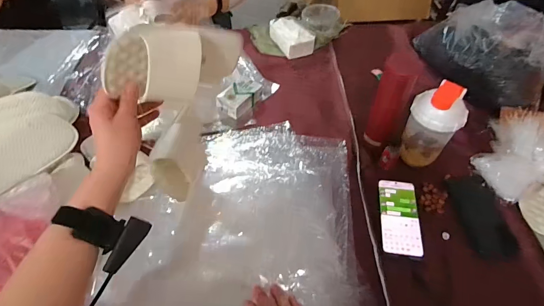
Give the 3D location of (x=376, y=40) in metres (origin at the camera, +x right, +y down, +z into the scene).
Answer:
(0.334, -0.363, 1.045)

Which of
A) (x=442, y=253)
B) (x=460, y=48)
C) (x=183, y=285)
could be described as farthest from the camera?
(x=460, y=48)

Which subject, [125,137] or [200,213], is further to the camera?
[200,213]

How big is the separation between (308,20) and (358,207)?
2.118ft

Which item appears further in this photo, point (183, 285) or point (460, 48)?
point (460, 48)

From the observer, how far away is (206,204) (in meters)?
0.613

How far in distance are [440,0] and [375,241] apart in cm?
245.9

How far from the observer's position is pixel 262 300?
51.9 centimetres

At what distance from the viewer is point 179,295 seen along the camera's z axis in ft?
1.805

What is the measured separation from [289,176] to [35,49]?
37.62 inches

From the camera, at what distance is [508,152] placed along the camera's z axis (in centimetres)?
73.9

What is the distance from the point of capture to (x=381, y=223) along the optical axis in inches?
24.96

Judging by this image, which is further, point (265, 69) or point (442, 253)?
point (265, 69)

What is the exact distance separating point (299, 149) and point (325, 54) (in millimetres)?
415

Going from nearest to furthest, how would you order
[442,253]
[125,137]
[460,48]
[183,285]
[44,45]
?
[125,137] → [183,285] → [442,253] → [460,48] → [44,45]

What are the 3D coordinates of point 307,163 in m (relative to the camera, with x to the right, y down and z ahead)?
(0.078, 0.024, 0.709)

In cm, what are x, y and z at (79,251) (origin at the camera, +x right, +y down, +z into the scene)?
(-21.1, 10.9, 35.7)

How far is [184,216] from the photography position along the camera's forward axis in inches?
23.30

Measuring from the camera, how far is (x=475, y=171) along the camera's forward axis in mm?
730

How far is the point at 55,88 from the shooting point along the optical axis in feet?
3.008

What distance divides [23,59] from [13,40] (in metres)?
0.111

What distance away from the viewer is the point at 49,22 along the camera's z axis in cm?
138.4

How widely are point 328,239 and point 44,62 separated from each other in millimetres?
1000
